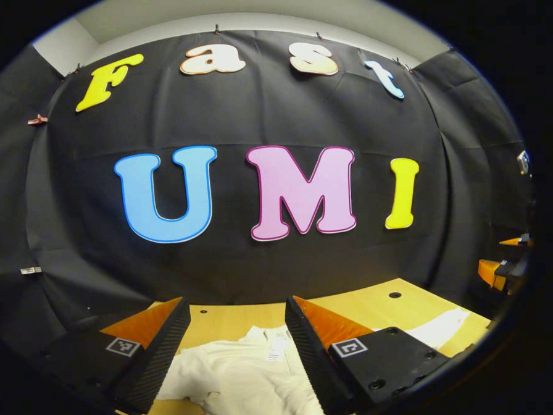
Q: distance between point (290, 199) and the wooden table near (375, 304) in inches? 21.0 inches
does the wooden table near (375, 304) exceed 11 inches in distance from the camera Yes
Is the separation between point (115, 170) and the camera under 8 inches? No
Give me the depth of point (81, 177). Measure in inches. 16.4 inches
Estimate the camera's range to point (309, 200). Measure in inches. 23.7 inches
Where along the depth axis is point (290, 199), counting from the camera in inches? 23.2 inches
